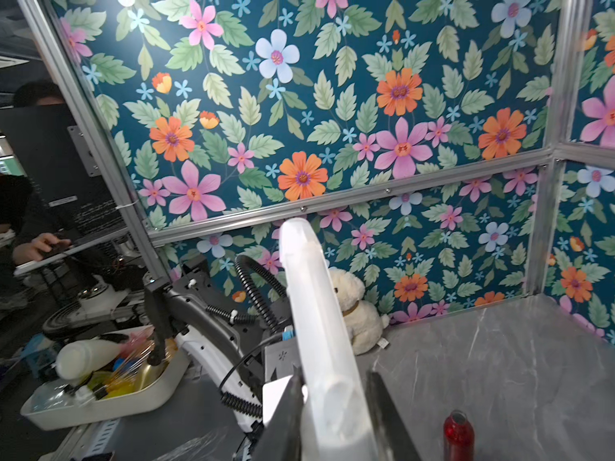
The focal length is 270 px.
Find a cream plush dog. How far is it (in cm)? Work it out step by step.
Position in the image: (366, 325)
Opposite edges: (352, 274), (374, 344)
Span in the image = sqrt((374 - 352)^2 + (344 - 274)^2) = 73 px
Actual span ≈ 18.7 cm
Distance from the camera = focal length * actual span / span in the image = 270 * 18.7 / 73 = 69.2 cm
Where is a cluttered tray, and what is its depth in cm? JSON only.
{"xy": [59, 418], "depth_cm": 68.2}
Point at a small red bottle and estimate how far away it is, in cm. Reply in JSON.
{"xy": [458, 429], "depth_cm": 43.0}
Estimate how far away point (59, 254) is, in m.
0.74
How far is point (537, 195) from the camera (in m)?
0.73
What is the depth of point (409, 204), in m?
0.70
